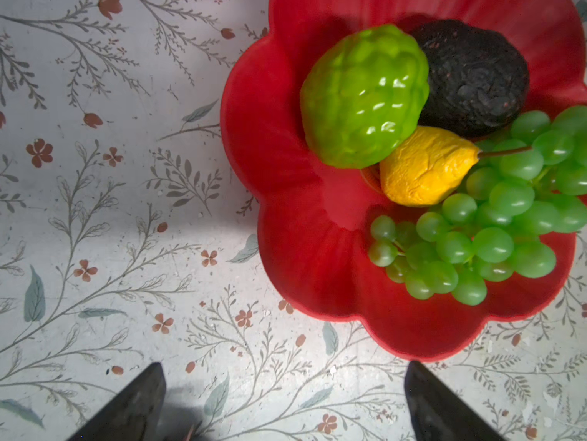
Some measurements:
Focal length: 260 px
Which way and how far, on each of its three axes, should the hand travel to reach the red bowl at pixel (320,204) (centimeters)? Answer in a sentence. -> To touch the red bowl at pixel (320,204), the robot must shift its gripper 3.0 cm to the right, 1.4 cm up and 12.2 cm forward.
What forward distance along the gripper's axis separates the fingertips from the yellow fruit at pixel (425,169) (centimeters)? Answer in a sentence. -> The axial distance from the jaws to the yellow fruit at pixel (425,169) is 9.5 cm.
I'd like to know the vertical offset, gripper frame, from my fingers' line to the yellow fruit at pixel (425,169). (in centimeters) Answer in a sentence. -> To line the gripper up with the yellow fruit at pixel (425,169) in its own frame, it must move 4.7 cm up.
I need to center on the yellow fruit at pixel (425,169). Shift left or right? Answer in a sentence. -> To line up with the yellow fruit at pixel (425,169), the gripper must shift right.
